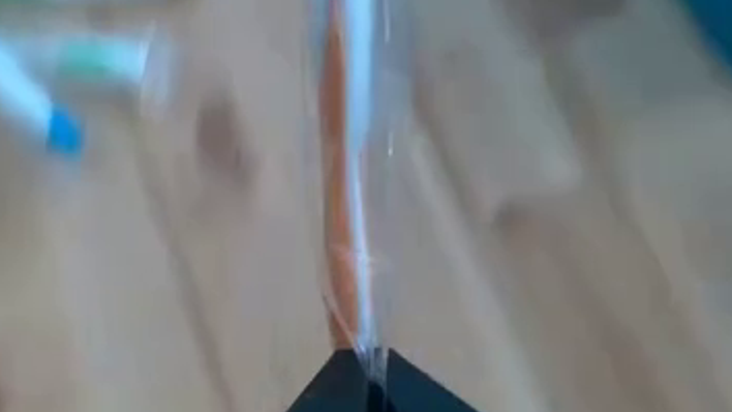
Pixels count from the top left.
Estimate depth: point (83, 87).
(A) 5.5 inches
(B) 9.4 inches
(B) 9.4 inches

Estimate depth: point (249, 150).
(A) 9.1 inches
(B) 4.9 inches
(A) 9.1 inches

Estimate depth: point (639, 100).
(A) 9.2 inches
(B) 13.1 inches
(A) 9.2 inches

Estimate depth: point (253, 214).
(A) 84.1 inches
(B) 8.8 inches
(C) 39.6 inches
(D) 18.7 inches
(B) 8.8 inches

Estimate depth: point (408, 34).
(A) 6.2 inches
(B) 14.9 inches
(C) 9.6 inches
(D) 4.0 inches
(C) 9.6 inches

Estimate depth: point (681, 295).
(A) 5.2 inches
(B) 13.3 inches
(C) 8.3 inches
(C) 8.3 inches

